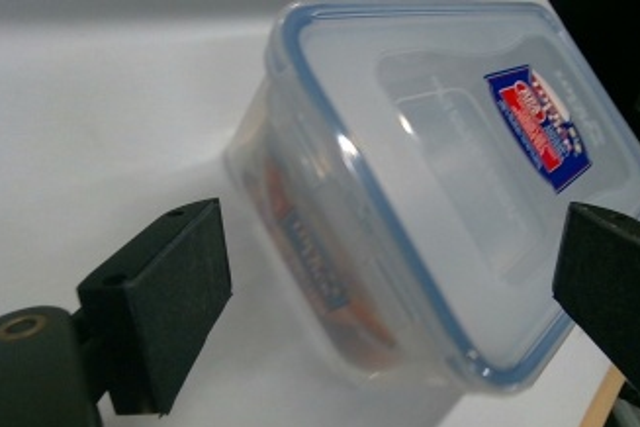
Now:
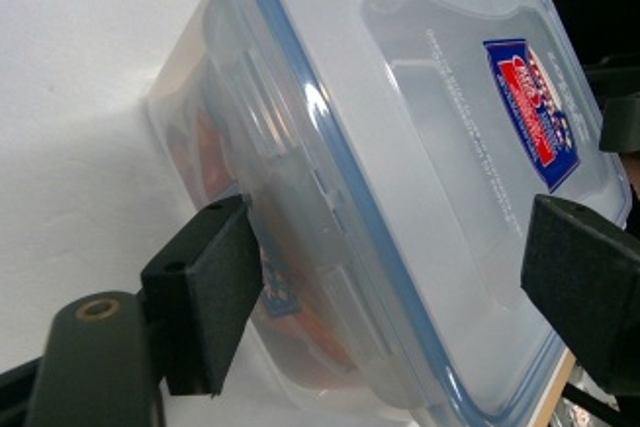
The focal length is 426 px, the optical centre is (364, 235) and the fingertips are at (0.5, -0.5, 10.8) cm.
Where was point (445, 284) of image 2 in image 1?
[455, 269]
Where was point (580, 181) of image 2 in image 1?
[592, 180]
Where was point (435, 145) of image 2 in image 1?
[444, 165]
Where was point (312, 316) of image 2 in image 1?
[359, 304]
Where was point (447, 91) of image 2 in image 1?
[450, 122]
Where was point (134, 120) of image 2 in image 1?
[217, 168]
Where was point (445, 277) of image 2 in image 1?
[455, 264]
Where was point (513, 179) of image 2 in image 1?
[517, 184]
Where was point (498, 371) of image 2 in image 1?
[507, 335]
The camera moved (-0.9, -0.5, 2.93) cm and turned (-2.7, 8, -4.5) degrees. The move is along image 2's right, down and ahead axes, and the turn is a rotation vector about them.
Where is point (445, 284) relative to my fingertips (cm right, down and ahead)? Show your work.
Match in image 1: (455, 269)
Lens distortion: small
Corrected for the turn = (455, 269) rotated by (2.7, -8, 4.5) degrees = (392, 253)
Parallax in x = 392 − 445 = -53 px
Pixels from centre = 392 − 364 = 28 px
Depth = (focal length × move right − pixels from centre × move ahead) ÷ parallax = (426 × (-0.9) − 28 × 2.93) ÷ (-53) = (-383.4 − 82.04) ÷ (-53) = -465.44 ÷ (-53) = 8.8 cm
Right of the camera = (x − centre x) × depth ÷ focal length = (445 − 364) × 8.8 ÷ 426 = 1.7 cm
Down from the camera = (y − centre y) × depth ÷ focal length = (284 − 235) × 8.8 ÷ 426 = 1.0 cm
From the fingertips = (right, down, depth) − fingertips = (1.7, 1.0, 8.8) − (0.5, -0.5, 10.8) = (1.2, 1.5, -2.0) cm
Would the fingertips close on that exact spot? yes
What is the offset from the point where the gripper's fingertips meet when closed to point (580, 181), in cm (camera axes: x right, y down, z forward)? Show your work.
Match in image 1: (592, 180)
Lens distortion: small
Corrected for the turn = (592, 180) rotated by (2.7, -8, 4.5) degrees = (526, 178)
Parallax in x = 526 − 580 = -54 px
Pixels from centre = 526 − 364 = 162 px
Depth = (focal length × move right − pixels from centre × move ahead) ÷ parallax = (426 × (-0.9) − 162 × 2.93) ÷ (-54) = (-383.4 − 474.66) ÷ (-54) = -858.06 ÷ (-54) = 15.9 cm
Right of the camera = (x − centre x) × depth ÷ focal length = (580 − 364) × 15.9 ÷ 426 = 8.1 cm
Down from the camera = (y − centre y) × depth ÷ focal length = (181 − 235) × 15.9 ÷ 426 = -2.0 cm
From the fingertips = (right, down, depth) − fingertips = (8.1, -2.0, 15.9) − (0.5, -0.5, 10.8) = (7.6, -1.5, 5.1) cm
Would the fingertips close on that exact spot? no
